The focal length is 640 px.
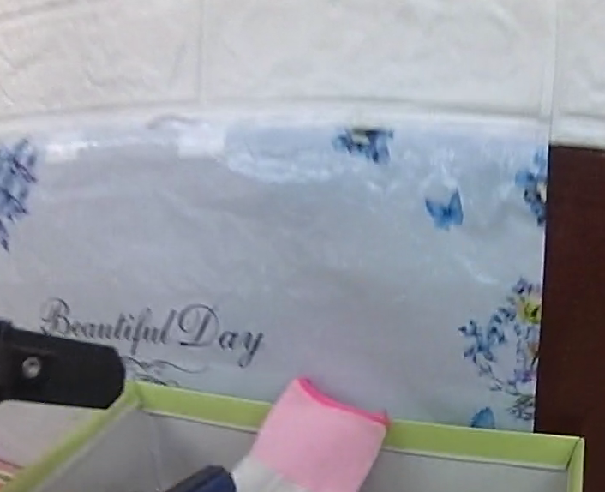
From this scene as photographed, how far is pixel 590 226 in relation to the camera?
0.285 metres

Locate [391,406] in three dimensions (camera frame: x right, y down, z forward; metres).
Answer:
(0.047, 0.088, 0.339)

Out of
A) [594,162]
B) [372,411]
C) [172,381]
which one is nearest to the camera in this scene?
[594,162]

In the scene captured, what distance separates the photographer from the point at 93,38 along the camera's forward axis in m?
0.390

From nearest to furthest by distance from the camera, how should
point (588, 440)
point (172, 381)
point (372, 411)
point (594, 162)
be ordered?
1. point (594, 162)
2. point (588, 440)
3. point (372, 411)
4. point (172, 381)

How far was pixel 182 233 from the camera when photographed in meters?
0.364

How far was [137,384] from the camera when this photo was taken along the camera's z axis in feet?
1.305

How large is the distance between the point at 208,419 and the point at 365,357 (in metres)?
0.111

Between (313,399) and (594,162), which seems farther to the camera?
(313,399)

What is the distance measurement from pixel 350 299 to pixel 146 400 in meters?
0.158

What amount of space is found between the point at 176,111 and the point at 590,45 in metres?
0.237

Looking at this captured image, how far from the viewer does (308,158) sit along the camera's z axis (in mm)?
329

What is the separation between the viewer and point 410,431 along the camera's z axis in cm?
32.7

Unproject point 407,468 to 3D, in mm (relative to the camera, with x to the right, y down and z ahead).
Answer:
(56, 122, 333)

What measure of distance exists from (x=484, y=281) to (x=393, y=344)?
0.195ft

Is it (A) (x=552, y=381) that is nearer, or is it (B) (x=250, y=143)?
(A) (x=552, y=381)

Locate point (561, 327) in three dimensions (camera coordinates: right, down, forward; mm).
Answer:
(129, 40, 298)

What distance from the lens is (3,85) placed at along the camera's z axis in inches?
16.79

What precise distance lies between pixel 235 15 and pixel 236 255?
13.8 centimetres

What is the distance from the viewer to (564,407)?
305 millimetres

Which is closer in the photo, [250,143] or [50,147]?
[250,143]

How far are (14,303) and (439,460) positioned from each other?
0.311 metres

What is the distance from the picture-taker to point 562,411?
306 mm
